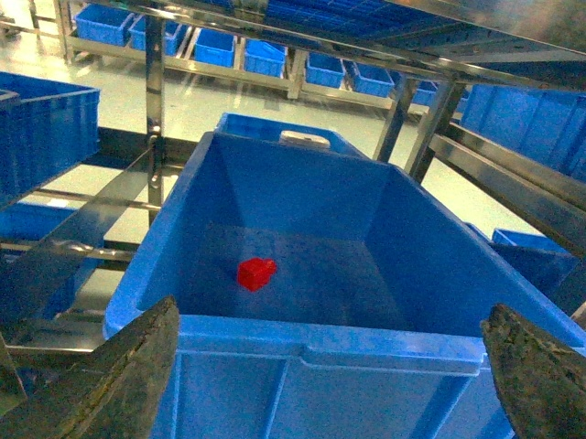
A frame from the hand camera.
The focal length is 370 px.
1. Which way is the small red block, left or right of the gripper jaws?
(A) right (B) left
(B)
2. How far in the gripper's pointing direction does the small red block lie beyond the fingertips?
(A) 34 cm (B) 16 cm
(A)
